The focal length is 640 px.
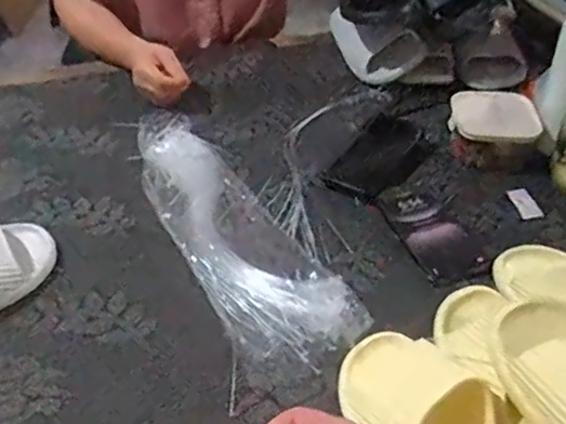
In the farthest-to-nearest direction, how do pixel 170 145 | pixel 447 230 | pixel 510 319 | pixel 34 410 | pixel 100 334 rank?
pixel 170 145 > pixel 447 230 > pixel 100 334 > pixel 34 410 > pixel 510 319

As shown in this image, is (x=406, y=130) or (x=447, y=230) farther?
(x=406, y=130)

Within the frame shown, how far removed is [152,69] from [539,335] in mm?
649

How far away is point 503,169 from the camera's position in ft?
2.607

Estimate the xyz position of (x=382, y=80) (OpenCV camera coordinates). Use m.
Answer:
(0.156, -0.207, 0.996)

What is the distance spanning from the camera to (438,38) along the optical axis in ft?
3.120

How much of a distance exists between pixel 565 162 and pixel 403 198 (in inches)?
7.97

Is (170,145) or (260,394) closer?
(260,394)

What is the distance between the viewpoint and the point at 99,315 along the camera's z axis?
666 millimetres

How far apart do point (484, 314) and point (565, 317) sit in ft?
0.323

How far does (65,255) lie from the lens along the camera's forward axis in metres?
0.728

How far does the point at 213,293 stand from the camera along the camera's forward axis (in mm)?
662

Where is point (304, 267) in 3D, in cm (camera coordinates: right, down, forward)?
(2.4, 6.0, 68.9)

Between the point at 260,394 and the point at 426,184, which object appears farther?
the point at 426,184

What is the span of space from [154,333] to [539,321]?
0.365 metres

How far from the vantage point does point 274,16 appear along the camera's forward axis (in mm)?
1164

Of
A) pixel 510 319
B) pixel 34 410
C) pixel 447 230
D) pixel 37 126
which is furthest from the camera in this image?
pixel 37 126

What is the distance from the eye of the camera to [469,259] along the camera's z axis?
0.702 meters

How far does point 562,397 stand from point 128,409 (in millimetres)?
369

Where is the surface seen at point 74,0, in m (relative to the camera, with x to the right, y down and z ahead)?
(-0.343, -0.348, 1.070)

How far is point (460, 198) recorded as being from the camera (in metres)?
0.778

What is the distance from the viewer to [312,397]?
1.927 feet

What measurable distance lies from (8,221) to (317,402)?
0.437 m
